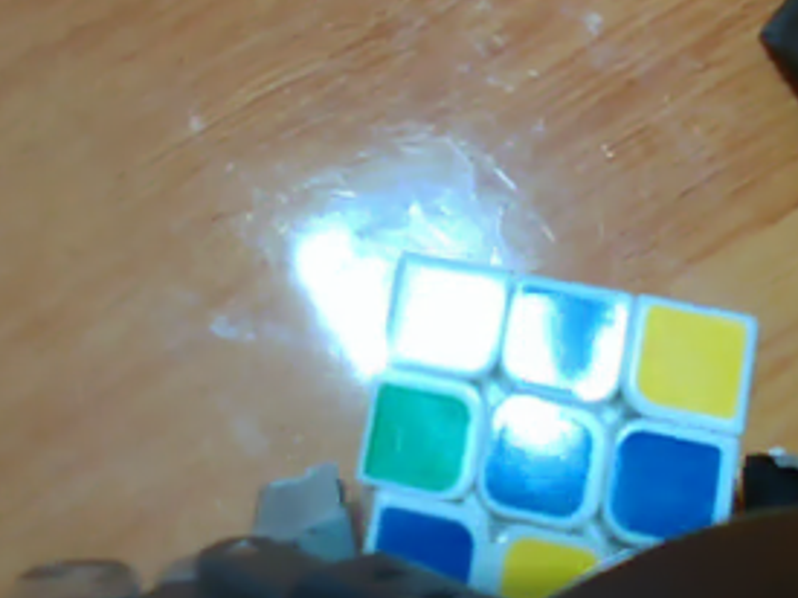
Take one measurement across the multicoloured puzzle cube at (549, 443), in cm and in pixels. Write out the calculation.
Actual size ≈ 5.5 cm
Edges: (368, 410), (736, 478)
Size in pixels = sqrt((736 - 368)^2 + (478 - 410)^2) = 374 px
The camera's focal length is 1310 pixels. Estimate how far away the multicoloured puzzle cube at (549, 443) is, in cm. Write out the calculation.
Distance from the camera = focal length * actual size / size in pixels = 1310 * 5.5 / 374 = 19.3 cm
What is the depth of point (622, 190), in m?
0.260
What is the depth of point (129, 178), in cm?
27.0
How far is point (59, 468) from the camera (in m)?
0.260
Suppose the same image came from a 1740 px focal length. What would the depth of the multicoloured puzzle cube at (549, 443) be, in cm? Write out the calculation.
Distance from the camera = focal length * actual size / size in pixels = 1740 * 5.5 / 374 = 25.6 cm
